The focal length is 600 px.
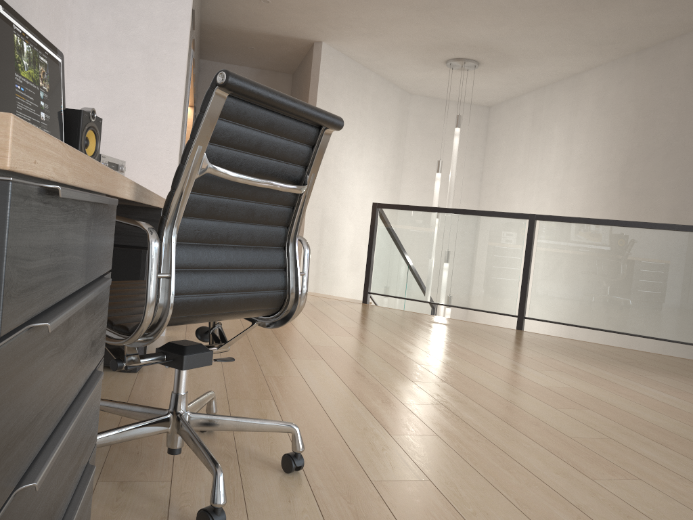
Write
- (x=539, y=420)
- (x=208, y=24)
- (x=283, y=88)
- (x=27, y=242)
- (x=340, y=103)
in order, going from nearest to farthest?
(x=27, y=242), (x=539, y=420), (x=208, y=24), (x=340, y=103), (x=283, y=88)

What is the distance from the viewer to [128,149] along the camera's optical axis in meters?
3.28

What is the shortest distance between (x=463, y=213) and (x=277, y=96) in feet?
14.0

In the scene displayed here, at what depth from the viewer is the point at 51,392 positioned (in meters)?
0.66

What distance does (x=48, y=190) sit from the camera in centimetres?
56

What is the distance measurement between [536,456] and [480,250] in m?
3.48

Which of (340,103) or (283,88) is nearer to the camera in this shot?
(340,103)

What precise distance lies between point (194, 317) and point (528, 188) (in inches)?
264

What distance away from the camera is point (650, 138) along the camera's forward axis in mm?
5517

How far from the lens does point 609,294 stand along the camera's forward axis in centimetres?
482

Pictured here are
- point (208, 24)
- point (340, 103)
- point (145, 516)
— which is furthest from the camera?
point (340, 103)

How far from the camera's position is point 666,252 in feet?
15.1

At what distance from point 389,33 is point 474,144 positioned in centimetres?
310

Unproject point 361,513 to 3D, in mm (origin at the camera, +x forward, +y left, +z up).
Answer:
(1482, -36, -626)

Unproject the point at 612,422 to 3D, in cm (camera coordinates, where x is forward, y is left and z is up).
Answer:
(255, -113, -69)

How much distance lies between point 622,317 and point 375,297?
233cm

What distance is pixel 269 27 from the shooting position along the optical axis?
6181 millimetres

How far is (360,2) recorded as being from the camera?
5262 millimetres

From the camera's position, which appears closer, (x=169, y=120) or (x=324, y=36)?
(x=169, y=120)

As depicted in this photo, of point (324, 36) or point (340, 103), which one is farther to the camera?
point (340, 103)

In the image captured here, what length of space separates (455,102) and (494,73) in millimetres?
1591

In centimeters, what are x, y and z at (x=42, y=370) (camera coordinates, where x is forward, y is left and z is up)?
(60, 31, -11)

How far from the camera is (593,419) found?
2561 mm
